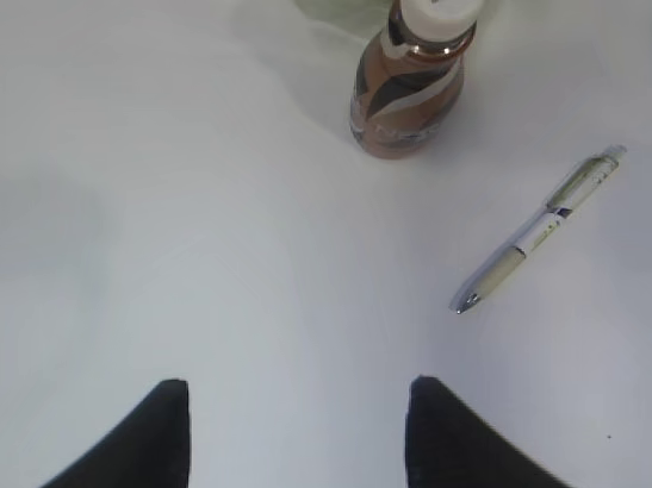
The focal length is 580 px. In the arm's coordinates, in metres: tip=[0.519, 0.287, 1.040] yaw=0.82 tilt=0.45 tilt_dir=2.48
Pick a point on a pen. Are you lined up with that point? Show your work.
Pen: at (594, 169)
Going straight down, the gripper lands at: (309, 347)
Offset right in the image ~ 0.179 m
Offset up in the image ~ 0.115 m
Image right, in the arm's axes = (cos(yaw), sin(yaw)) = (cos(0.82), sin(0.82)) = (0.682, 0.731)
Image up, in the arm's axes = (-sin(yaw), cos(yaw)) = (-0.731, 0.682)
Move = offset right * image right + offset up * image up = 0.179 * (0.682, 0.731) + 0.115 * (-0.731, 0.682) = (0.038, 0.209) m
Goal = tip + move = (0.519, 0.287) + (0.038, 0.209) = (0.557, 0.496) m
Distance to move = sqrt(0.038**2 + 0.209**2) = 0.212 m
Lined up (within 0.02 m)? 0.212 >= 0.02, so no
